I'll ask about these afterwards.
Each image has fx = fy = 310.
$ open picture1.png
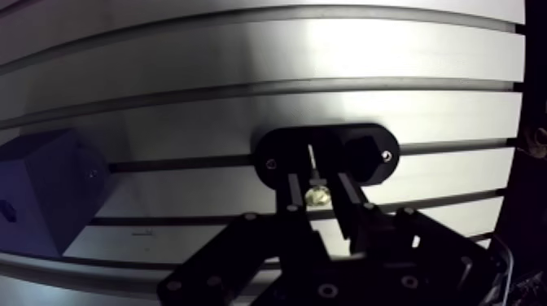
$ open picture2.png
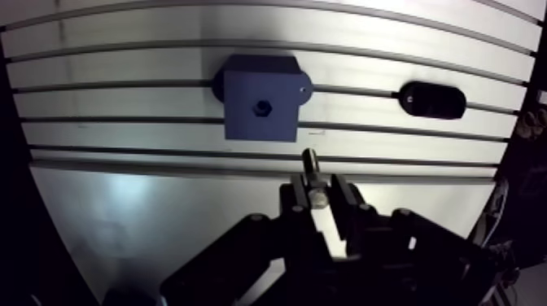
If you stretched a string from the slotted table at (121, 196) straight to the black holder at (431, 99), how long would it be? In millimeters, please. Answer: Just about 461mm.
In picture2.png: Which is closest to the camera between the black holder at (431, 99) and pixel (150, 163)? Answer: It's the black holder at (431, 99).
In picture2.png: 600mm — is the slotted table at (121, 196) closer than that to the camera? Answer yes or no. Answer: yes
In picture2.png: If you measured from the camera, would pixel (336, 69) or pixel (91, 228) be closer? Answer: It's pixel (336, 69).
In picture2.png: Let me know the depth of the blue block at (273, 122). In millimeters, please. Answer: Looks like 313mm.
